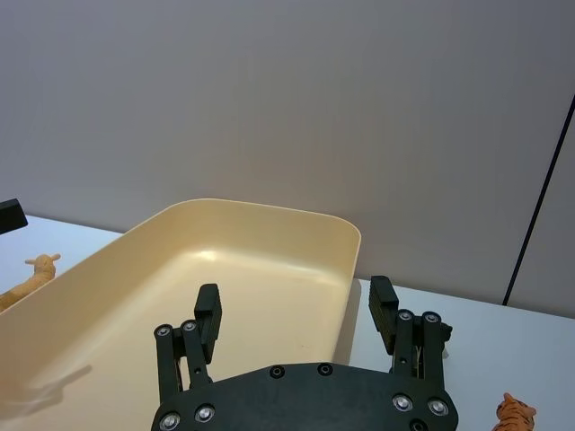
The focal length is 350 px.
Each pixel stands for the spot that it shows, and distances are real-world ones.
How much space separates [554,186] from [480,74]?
142mm

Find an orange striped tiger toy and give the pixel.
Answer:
(515, 415)

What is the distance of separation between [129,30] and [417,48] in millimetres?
337

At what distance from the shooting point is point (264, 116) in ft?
1.391

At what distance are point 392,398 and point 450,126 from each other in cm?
33.7

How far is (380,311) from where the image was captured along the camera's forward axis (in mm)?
163

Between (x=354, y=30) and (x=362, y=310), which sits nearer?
(x=354, y=30)

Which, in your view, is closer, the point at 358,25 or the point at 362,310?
the point at 358,25

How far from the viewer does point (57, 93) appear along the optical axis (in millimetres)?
494

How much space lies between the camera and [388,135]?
393 millimetres

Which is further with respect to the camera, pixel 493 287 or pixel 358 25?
pixel 493 287

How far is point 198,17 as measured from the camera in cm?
39.9

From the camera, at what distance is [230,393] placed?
0.351ft

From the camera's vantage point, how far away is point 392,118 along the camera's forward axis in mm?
386

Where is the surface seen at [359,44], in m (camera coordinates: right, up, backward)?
(0.073, 0.178, -0.364)

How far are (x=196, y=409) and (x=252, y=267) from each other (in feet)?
1.220

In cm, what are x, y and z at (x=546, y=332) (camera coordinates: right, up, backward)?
(28.5, -13.0, -38.7)

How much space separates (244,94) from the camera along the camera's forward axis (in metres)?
0.420
